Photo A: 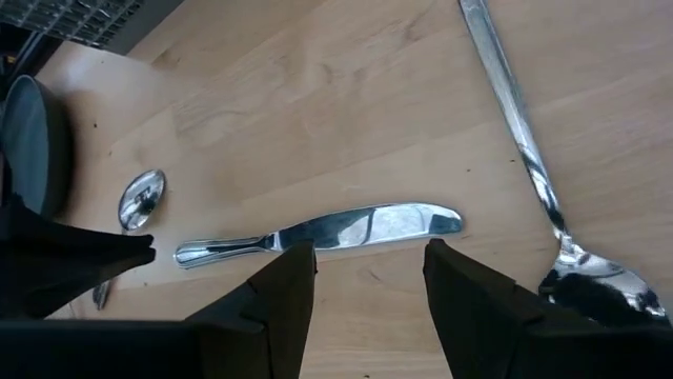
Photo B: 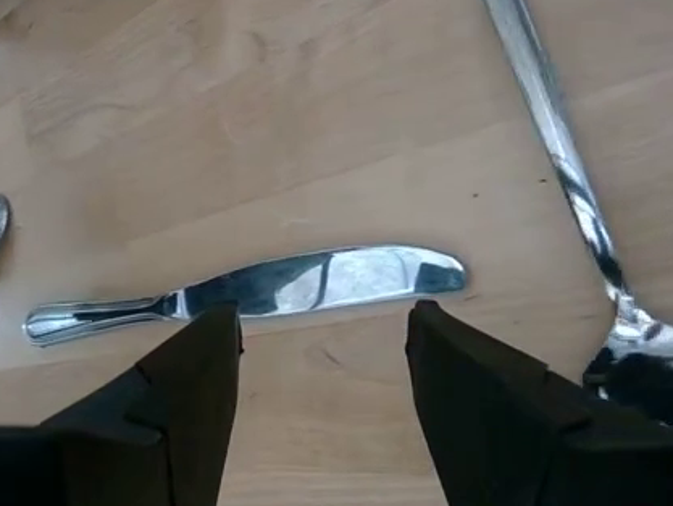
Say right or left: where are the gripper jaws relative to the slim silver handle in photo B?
left
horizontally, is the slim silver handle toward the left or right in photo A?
right
